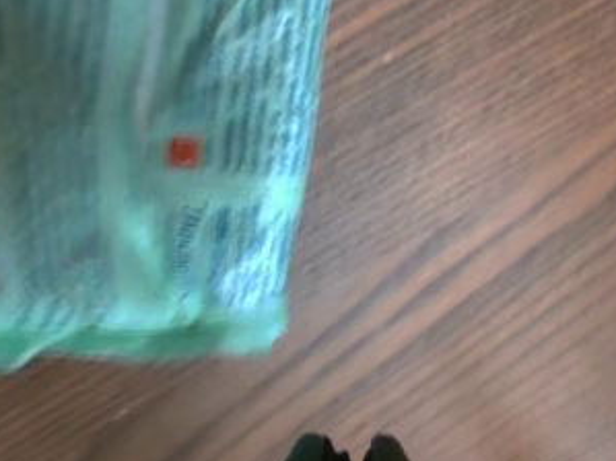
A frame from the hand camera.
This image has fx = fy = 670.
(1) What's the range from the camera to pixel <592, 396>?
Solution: Pixel <592, 396> sits about 0.214 m away.
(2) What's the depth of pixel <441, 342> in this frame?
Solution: Pixel <441, 342> sits about 0.188 m away.
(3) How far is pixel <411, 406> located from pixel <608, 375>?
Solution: roughly 0.068 m
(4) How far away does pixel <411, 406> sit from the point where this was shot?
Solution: It's roughly 0.199 m from the lens.
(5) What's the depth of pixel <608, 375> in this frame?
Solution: It's about 0.211 m away.
